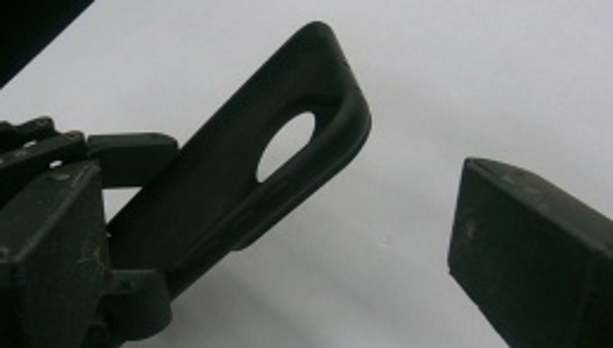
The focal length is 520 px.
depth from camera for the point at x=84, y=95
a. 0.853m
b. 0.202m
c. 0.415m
c
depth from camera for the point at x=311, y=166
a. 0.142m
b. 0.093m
a
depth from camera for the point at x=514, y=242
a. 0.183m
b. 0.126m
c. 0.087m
c
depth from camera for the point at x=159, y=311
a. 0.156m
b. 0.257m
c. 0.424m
a
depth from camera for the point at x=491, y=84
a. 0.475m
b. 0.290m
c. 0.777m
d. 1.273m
b
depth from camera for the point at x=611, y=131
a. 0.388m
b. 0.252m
b
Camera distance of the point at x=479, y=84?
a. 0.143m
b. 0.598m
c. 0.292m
c
